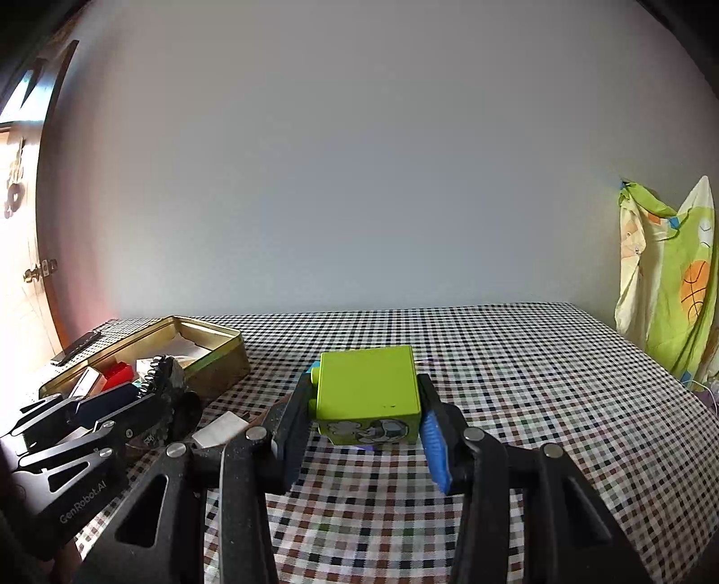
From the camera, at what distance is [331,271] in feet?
1.502

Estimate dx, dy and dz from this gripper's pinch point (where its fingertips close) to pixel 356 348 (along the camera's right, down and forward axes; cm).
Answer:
(-1.0, 1.4, 22.2)

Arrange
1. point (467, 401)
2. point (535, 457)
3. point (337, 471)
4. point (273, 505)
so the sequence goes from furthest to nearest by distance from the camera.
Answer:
1. point (467, 401)
2. point (337, 471)
3. point (273, 505)
4. point (535, 457)

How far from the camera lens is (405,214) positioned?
1.363 ft

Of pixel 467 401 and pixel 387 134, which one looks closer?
pixel 467 401

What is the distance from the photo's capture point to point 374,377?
0.343 ft

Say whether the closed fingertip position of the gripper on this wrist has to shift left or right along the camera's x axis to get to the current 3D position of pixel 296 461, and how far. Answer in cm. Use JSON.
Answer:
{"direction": "left", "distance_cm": 2.2}

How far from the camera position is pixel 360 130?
1.202 feet

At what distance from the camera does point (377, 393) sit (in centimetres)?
10.0

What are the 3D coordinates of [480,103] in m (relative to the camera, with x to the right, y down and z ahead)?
(0.195, -0.342, 0.334)

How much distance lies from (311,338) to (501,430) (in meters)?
0.276

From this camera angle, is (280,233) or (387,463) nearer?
(387,463)

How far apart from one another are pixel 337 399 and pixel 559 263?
51.5 cm

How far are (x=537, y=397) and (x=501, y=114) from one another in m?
0.436

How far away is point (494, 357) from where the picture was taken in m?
0.300

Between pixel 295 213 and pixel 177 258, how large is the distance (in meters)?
0.279

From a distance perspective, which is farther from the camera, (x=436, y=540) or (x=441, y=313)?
(x=441, y=313)

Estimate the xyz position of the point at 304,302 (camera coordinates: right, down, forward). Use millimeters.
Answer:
(-102, -12, 481)

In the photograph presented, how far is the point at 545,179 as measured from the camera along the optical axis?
0.370 m

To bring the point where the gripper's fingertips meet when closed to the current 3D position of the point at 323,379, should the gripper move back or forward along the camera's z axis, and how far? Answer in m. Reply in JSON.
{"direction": "back", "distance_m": 0.026}

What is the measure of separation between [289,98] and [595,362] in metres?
0.593

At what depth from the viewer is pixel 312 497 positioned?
0.152m

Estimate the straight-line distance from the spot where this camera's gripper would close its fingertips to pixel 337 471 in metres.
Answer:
0.094

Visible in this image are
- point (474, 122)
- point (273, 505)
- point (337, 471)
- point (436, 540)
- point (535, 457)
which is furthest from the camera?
point (474, 122)

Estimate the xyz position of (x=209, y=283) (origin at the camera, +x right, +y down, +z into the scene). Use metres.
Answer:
(-0.303, -0.050, 0.483)

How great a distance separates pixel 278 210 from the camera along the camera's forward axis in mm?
425

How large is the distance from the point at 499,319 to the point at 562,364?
0.486 feet
